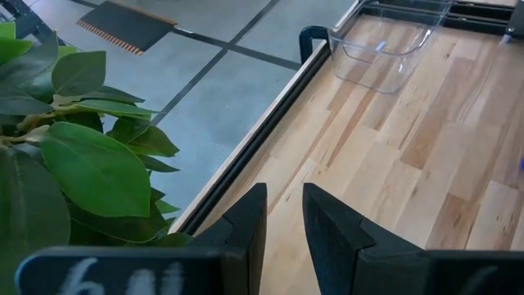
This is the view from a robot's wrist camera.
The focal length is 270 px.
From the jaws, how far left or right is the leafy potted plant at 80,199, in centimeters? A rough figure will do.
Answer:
7 cm left
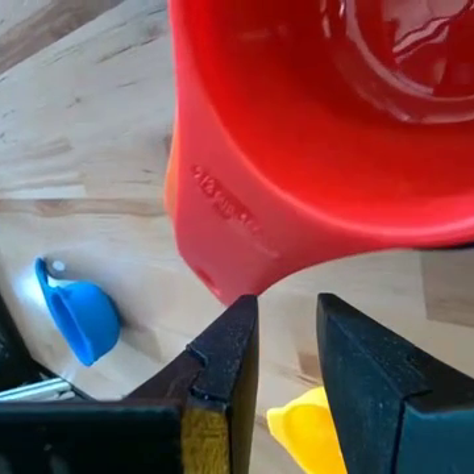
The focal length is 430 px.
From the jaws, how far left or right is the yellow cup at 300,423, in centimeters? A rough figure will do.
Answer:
1 cm right
